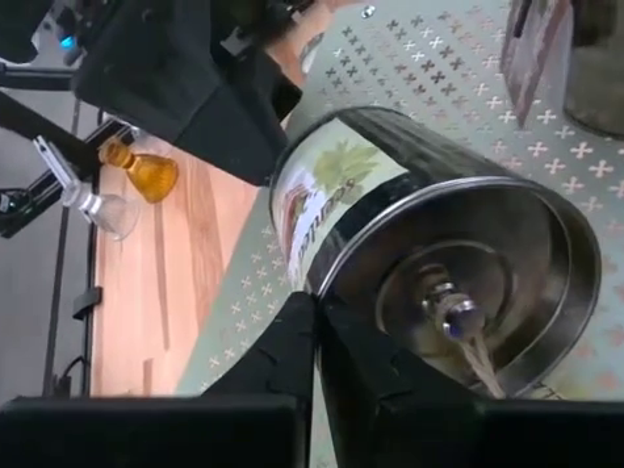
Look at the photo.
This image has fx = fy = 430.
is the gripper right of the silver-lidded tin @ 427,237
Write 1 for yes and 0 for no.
0
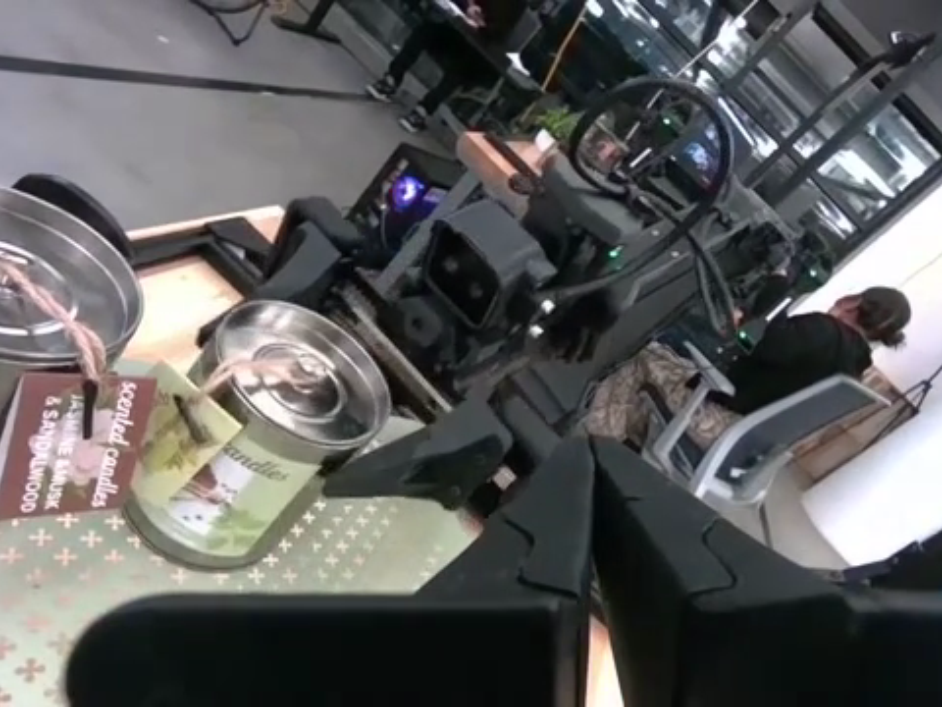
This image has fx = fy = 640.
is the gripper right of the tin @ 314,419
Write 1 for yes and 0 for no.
1
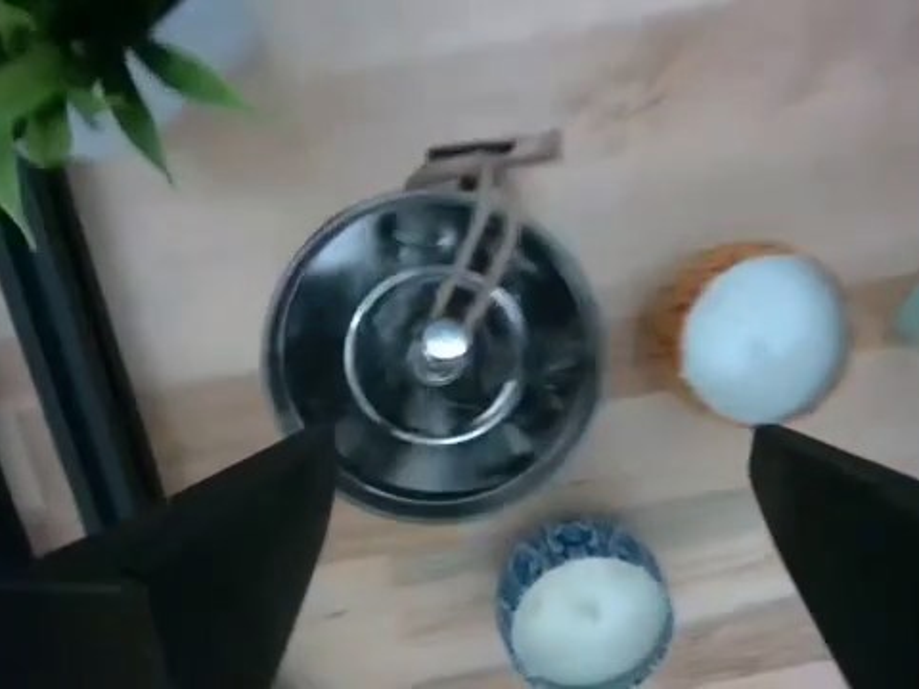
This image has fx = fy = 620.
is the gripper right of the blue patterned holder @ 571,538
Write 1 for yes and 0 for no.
0
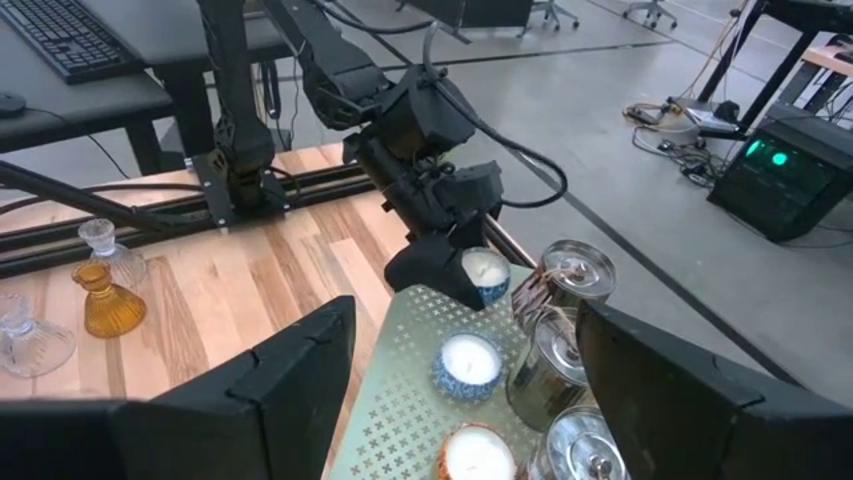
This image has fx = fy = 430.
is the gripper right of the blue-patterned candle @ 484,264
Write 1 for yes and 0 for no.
0
